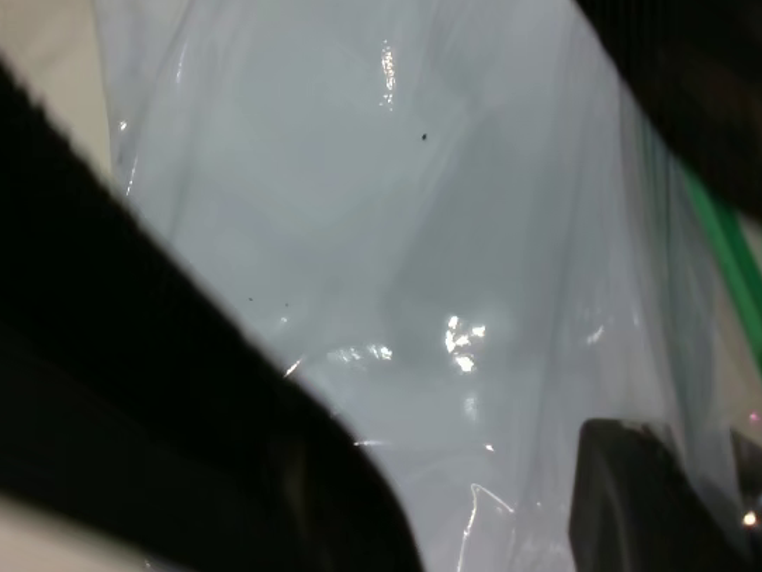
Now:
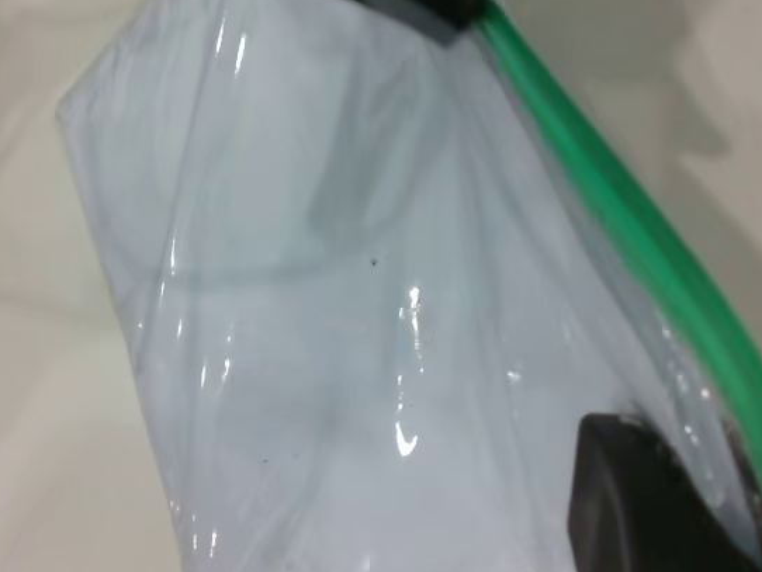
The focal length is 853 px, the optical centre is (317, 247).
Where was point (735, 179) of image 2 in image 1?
out of view
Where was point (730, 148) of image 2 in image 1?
out of view
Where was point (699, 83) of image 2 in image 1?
out of view
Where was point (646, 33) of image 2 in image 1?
out of view
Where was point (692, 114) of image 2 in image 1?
out of view
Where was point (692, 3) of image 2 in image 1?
out of view
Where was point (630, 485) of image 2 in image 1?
on the gripper
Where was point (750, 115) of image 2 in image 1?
out of view
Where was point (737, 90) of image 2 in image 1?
out of view
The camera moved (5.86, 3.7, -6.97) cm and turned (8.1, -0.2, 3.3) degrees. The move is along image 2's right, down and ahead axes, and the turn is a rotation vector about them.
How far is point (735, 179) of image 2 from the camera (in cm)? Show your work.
Same point in image 1: out of view, so can't triangulate
Estimated depth ≈ 20.9 cm
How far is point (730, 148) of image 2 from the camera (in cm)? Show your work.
Same point in image 1: out of view, so can't triangulate
Estimated depth ≈ 21.1 cm
